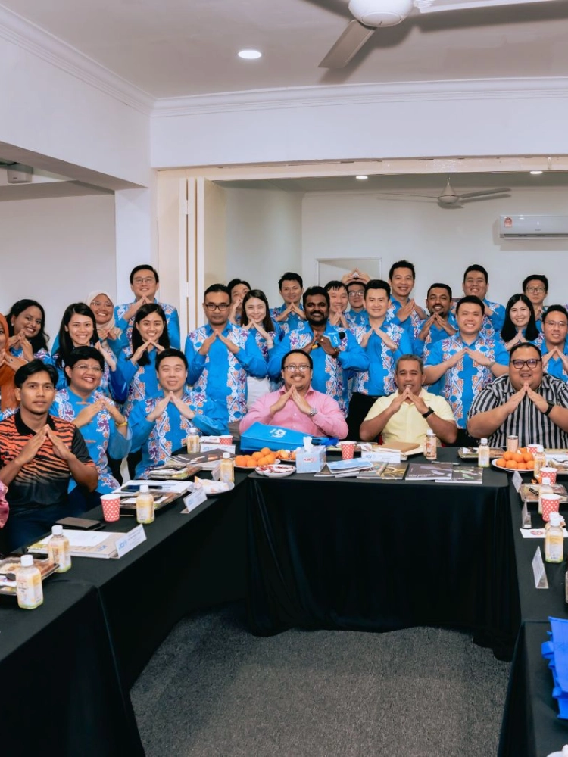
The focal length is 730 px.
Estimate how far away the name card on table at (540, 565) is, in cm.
199.9
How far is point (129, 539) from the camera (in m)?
2.26
